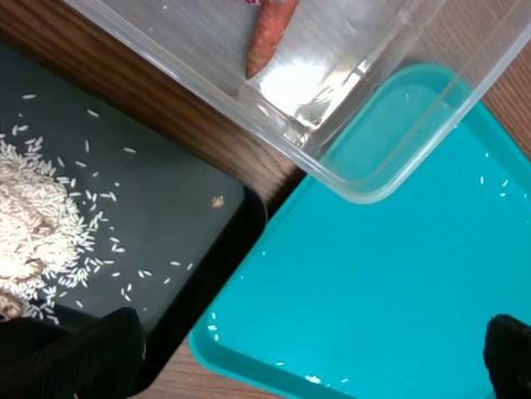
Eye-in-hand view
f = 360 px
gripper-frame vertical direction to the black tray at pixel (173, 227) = down
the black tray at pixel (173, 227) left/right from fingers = 10.1 cm left
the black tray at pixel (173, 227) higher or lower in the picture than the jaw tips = higher
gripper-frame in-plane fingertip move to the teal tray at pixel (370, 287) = 5.1 cm right, then 14.5 cm down
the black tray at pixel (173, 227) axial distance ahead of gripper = 14.9 cm
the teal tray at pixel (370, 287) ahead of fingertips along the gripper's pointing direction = 19.1 cm
